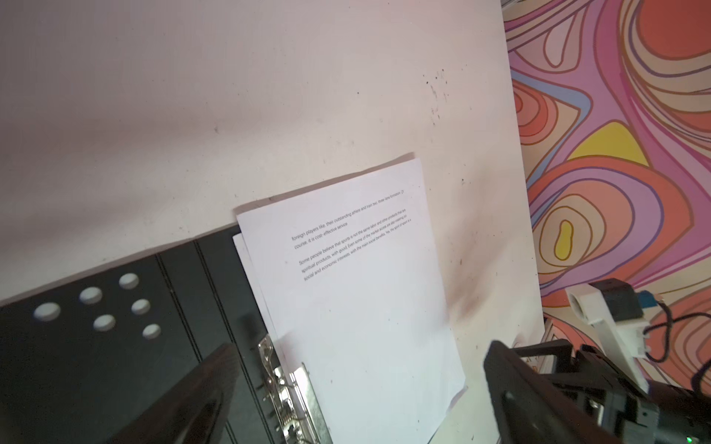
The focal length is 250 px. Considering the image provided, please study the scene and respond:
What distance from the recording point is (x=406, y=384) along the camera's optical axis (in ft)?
0.897

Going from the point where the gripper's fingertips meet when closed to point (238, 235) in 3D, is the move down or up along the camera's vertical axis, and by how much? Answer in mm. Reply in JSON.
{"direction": "up", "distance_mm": 40}

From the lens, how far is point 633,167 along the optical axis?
46.9cm

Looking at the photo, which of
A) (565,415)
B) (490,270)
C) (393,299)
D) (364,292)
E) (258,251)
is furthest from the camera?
(490,270)

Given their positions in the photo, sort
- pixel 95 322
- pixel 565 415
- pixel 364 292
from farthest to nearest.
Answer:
1. pixel 364 292
2. pixel 95 322
3. pixel 565 415

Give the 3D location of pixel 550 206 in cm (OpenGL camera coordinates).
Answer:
(45.4, 2.7, -58.3)

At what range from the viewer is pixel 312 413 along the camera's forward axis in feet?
0.644

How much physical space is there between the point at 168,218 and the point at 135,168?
0.099 ft

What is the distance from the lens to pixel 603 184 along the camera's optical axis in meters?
0.505

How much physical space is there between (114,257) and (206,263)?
0.141 ft

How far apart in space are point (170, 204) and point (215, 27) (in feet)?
0.378

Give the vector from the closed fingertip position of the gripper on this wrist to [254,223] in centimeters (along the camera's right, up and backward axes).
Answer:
(-7.2, 4.8, -8.3)

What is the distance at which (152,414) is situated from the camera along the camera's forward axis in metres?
0.062

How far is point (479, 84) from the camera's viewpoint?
419mm

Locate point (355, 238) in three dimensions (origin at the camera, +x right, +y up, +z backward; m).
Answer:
(-0.001, -0.017, -0.235)

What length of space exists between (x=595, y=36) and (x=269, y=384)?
2.348 feet

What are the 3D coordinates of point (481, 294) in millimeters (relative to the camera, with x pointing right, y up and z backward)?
(199, -113, -398)

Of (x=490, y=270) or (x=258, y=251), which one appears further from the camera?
(x=490, y=270)

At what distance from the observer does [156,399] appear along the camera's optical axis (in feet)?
0.460

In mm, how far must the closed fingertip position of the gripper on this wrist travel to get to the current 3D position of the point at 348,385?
158

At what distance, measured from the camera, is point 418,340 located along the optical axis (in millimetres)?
290

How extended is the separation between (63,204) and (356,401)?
24.4 cm

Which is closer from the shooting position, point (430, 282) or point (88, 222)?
point (88, 222)

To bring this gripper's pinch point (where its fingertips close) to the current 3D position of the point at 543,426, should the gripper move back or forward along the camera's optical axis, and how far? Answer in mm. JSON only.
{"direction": "back", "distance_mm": 28}

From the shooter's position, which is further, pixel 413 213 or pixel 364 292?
pixel 413 213

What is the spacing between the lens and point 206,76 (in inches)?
6.39

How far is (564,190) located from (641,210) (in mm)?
122
